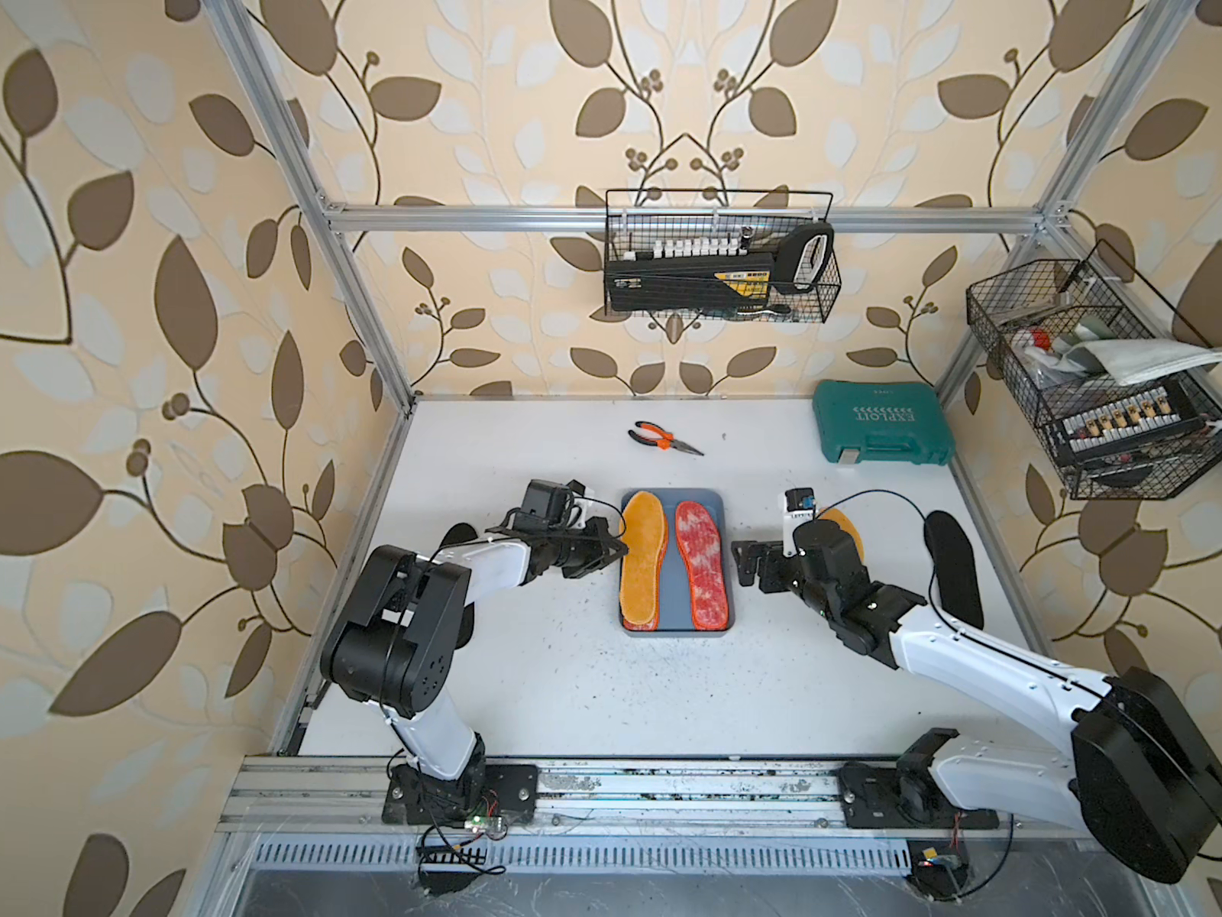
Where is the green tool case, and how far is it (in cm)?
(856, 420), 113.4 cm
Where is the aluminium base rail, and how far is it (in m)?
(256, 794), 0.771 m
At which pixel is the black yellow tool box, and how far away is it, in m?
(636, 281), 0.840 m
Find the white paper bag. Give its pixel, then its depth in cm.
(1122, 362), 65.2 cm
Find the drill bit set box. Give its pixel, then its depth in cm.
(1159, 411), 66.3 cm
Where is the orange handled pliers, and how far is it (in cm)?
(664, 440), 114.4 cm
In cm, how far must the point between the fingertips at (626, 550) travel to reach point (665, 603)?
11.2
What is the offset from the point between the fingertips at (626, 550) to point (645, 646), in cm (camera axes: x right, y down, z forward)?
3.1, 14.2, -5.2
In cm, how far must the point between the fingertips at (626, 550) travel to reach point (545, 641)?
19.3
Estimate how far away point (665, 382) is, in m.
1.240
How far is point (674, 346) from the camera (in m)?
1.159
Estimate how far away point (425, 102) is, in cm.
82.0
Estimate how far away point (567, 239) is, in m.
0.980
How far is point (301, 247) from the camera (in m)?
0.920
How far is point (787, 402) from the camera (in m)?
1.239
